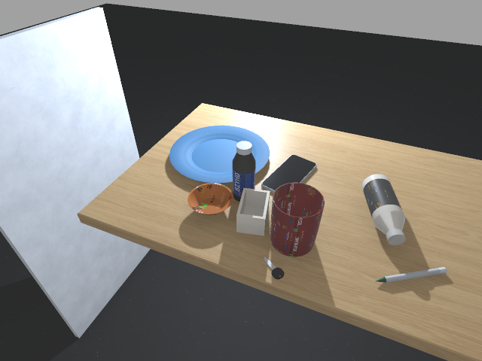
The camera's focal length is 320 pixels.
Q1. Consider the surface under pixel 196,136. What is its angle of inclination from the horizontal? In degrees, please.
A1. Approx. 11 degrees

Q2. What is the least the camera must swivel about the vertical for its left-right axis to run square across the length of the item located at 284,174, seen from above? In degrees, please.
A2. Approx. 36 degrees

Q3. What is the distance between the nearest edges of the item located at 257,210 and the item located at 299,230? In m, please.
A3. Approx. 0.010 m

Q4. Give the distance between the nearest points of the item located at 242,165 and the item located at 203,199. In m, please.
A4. Approx. 0.008 m

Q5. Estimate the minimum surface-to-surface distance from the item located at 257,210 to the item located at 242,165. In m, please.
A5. Approx. 0.005 m

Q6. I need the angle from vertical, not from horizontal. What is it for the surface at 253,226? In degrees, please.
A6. Approx. 0 degrees

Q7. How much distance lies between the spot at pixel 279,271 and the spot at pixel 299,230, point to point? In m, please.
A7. Approx. 0.083 m

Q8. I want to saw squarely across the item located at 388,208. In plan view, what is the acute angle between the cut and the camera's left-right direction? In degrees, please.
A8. Approx. 4 degrees

